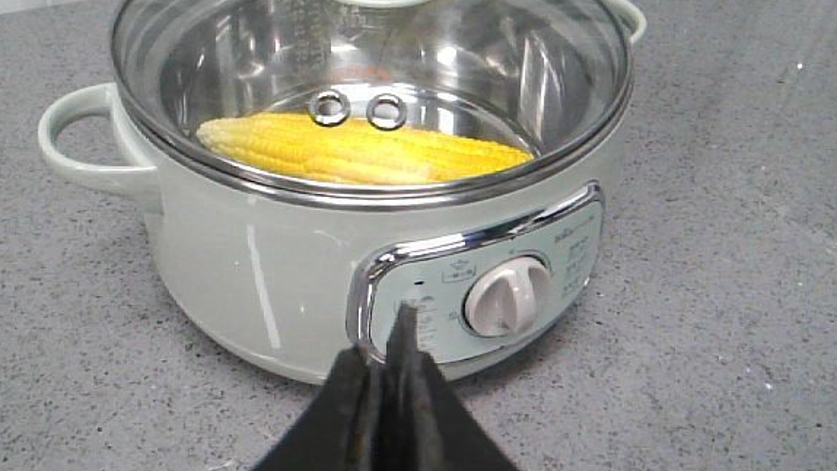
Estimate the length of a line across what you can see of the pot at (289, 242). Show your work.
Physical size ≈ 23.8 cm
Opposite edges: (76, 91), (604, 200)
Apparent size = √((604 − 76)² + (200 − 91)²) = 539 px
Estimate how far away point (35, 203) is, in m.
0.453
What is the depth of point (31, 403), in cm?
34.8
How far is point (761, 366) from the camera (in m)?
0.369
